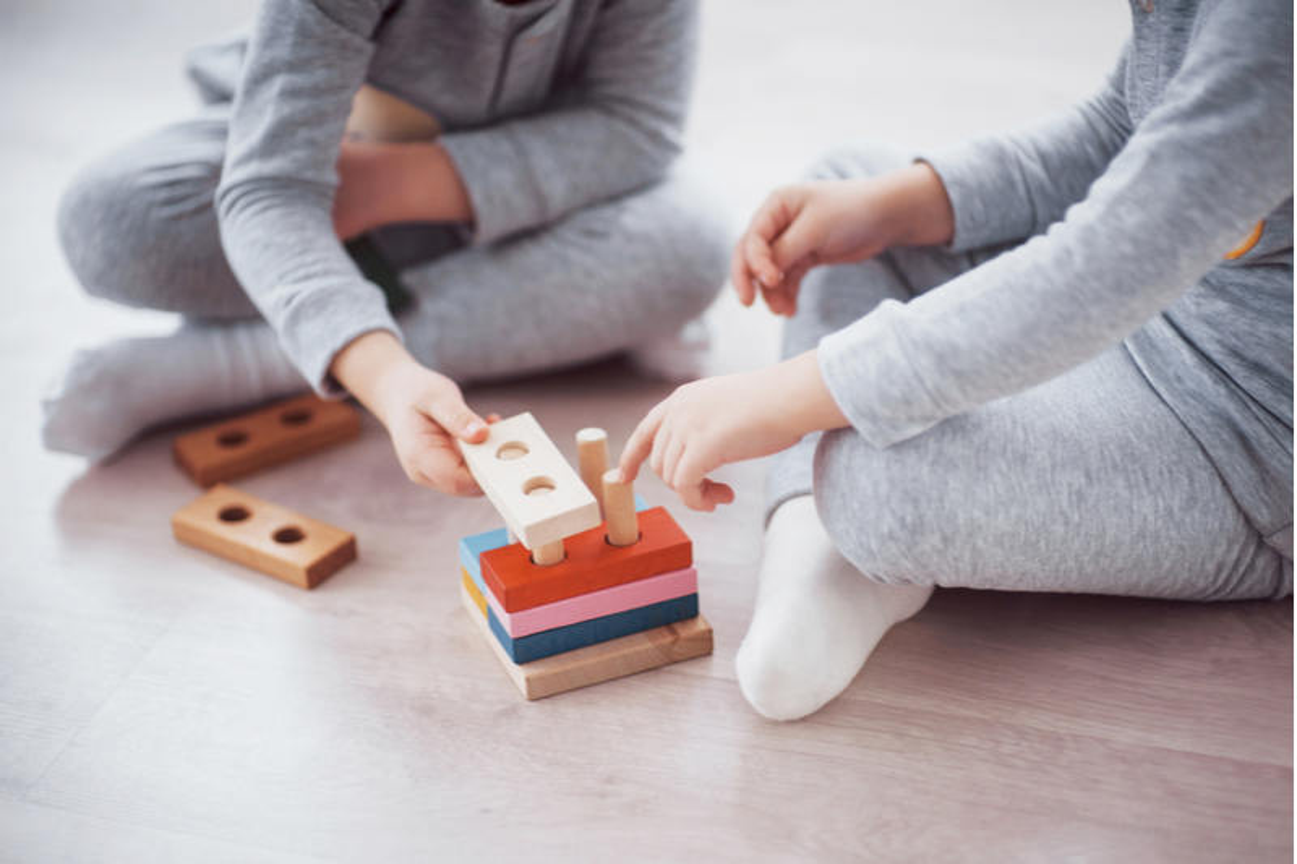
Operator: The pink wooden block at pixel x=595, y=603: more than 200 centimetres from the lens or not?
A. Yes
B. No
Robot: B
Operator: Which one is more in the foreground, the orange wooden block at pixel x=587, y=563 or point x=672, y=284?
A. point x=672, y=284
B. the orange wooden block at pixel x=587, y=563
Robot: B
Operator: What's the length of the vector from the pink wooden block at pixel x=595, y=603 to the orange wooden block at pixel x=587, y=563?
A. 2.4 centimetres
B. 5.1 centimetres
Robot: A
Operator: Tell me how far into the scene the wooden stacking toy sits, measured from the camera.
A. 90.0 centimetres
B. 158.4 centimetres
C. 278.7 centimetres
Robot: A
Operator: Estimate the camera's range to point x=871, y=608.
A. 93.3 centimetres
B. 43.9 centimetres
Robot: A
Operator: Give me the range from the camera to point x=70, y=566.
A. 249.6 centimetres
B. 161.4 centimetres
C. 67.4 centimetres
D. 104.3 centimetres
Robot: D
